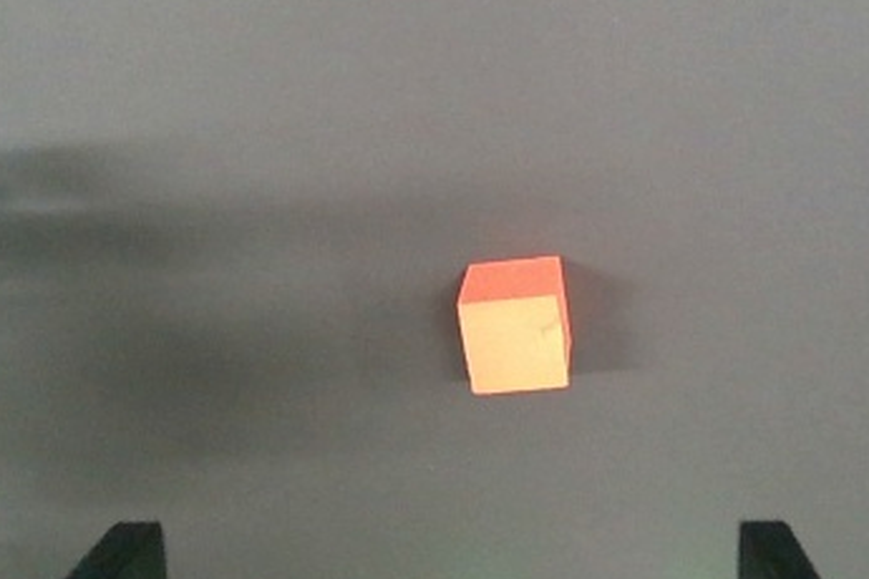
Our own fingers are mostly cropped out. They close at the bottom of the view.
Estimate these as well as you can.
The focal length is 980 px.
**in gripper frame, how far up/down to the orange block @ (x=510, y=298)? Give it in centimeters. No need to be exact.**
It's 4 cm down in the gripper's frame.

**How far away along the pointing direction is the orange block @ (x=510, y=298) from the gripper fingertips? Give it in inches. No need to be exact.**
It's 17 in.

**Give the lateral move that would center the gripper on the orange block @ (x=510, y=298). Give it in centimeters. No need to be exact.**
Maybe 2 cm to the right.

